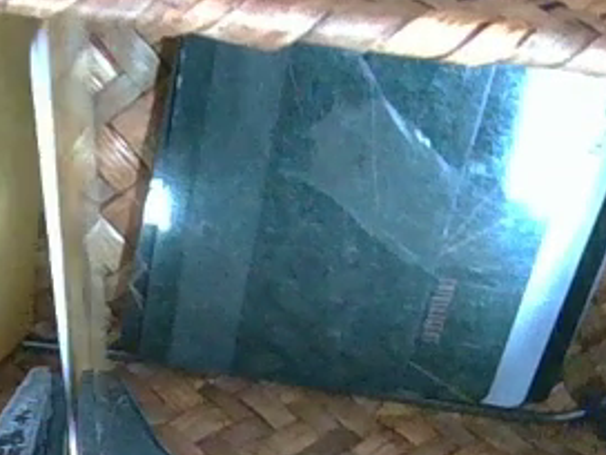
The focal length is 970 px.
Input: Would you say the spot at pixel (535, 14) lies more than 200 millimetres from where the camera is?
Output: no
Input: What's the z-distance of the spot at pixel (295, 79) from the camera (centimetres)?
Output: 17.6 centimetres or so.
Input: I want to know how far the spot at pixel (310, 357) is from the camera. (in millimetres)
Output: Depth: 204 millimetres.
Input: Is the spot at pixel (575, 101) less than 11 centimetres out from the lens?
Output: no
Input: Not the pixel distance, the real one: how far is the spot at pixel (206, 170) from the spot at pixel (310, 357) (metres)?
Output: Estimated: 0.048 metres.
